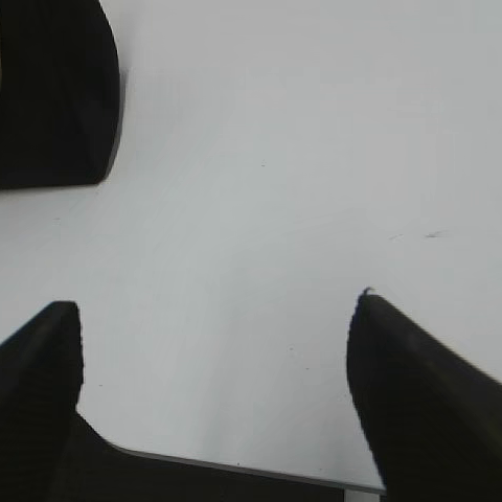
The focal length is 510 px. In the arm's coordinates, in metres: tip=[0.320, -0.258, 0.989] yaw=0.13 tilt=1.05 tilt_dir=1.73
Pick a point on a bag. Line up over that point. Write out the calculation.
Bag: pixel (2, 89)
Going straight down, the gripper lands at: (232, 490)
Offset right in the image ≈ -0.149 m
Offset up in the image ≈ 0.240 m
Image right, in the arm's axes = (cos(yaw), sin(yaw)) = (cos(0.13), sin(0.13)) = (0.992, 0.130)
Image up, in the arm's axes = (-sin(yaw), cos(yaw)) = (-0.130, 0.992)
Move = offset right · image right + offset up · image up = -0.149 · (0.992, 0.130) + 0.240 · (-0.130, 0.992) = (-0.179, 0.219) m
New position = tip + move = (0.320, -0.258) + (-0.179, 0.219) = (0.141, -0.039) m
Length of the move = √((-0.179)² + 0.219²) = 0.283 m
Lined up to begin with (within 0.02 m)? 0.283 ≥ 0.02, so no
